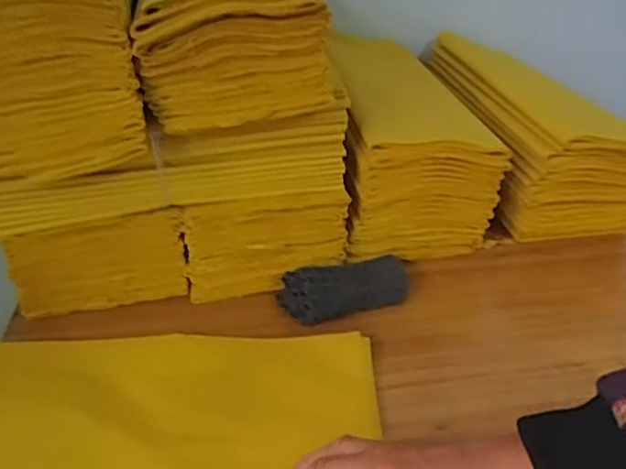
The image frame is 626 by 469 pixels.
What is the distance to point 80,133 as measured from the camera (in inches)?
16.93

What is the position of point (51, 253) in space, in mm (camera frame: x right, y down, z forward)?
(-215, 16, 508)

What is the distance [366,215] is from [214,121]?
16.9 centimetres

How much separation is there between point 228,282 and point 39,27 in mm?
254

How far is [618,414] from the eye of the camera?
283mm

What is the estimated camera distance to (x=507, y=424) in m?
0.43

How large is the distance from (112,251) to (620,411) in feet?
1.30

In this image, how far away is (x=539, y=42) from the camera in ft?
2.48

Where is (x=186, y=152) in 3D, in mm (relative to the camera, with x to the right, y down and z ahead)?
(-103, -67, 500)

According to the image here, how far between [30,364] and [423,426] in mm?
299

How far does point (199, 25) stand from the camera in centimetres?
41.8

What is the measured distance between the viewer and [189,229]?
0.52 meters

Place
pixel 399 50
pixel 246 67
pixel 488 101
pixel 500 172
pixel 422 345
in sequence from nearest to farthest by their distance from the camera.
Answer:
pixel 246 67
pixel 422 345
pixel 500 172
pixel 488 101
pixel 399 50

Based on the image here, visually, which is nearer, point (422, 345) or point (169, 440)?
point (169, 440)

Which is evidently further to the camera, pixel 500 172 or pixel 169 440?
pixel 500 172

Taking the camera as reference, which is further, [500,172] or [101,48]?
[500,172]

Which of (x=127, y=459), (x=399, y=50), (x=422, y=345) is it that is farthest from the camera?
(x=399, y=50)

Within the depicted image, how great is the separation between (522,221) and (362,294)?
195 mm

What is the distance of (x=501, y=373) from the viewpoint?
0.47 meters

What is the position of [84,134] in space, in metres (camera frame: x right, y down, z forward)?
(-0.160, -0.070, 0.432)

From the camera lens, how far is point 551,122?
589mm

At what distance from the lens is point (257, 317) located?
1.745 feet

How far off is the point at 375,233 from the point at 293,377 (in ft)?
0.56
